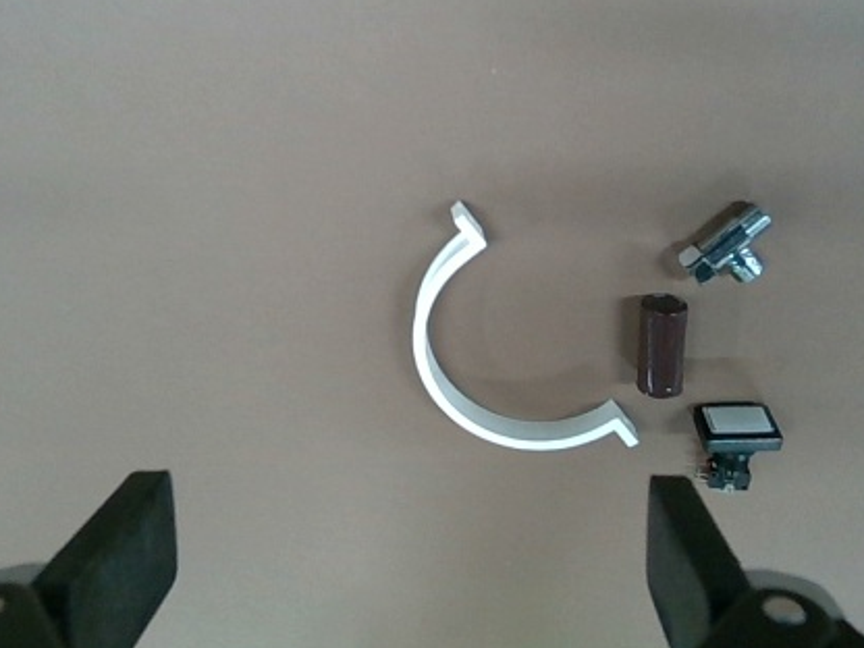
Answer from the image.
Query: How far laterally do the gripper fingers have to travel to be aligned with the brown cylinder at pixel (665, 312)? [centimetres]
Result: 13.6 cm to the right
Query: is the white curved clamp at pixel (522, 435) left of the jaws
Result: no
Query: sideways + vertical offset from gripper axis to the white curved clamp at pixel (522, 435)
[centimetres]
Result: 5.0 cm to the right and 11.5 cm down
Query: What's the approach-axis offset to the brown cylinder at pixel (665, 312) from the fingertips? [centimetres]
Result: about 33.4 cm
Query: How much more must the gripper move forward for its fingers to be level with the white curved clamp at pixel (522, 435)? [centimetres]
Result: about 36.2 cm
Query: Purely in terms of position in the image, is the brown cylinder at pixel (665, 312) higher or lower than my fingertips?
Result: higher
